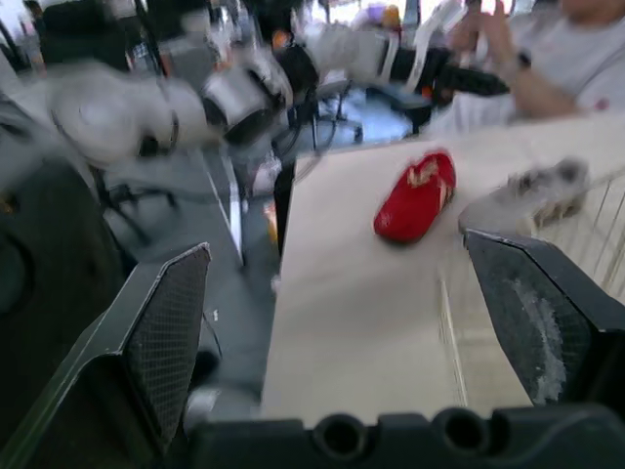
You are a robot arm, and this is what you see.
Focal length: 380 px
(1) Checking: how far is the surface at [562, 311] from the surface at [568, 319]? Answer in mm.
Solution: 2 mm.
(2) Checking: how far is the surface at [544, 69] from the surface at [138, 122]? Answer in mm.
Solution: 926 mm.
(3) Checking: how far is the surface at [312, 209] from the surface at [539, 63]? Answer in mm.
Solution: 712 mm.
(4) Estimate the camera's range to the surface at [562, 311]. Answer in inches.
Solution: 2.6 in.
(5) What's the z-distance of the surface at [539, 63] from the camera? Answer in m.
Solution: 0.881 m.
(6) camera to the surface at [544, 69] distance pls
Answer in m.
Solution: 0.874 m.
